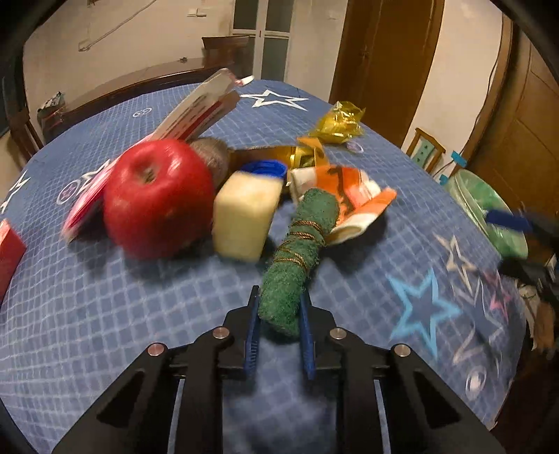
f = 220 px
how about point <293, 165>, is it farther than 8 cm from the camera Yes.
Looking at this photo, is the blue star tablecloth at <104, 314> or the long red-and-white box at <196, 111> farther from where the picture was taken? The long red-and-white box.
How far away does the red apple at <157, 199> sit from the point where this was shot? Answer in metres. Approximately 0.098 m.
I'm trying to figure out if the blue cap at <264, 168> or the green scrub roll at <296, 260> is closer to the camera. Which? The green scrub roll.
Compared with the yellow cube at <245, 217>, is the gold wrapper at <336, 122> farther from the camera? Yes.
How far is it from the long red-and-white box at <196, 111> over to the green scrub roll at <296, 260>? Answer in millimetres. Approximately 124 mm.
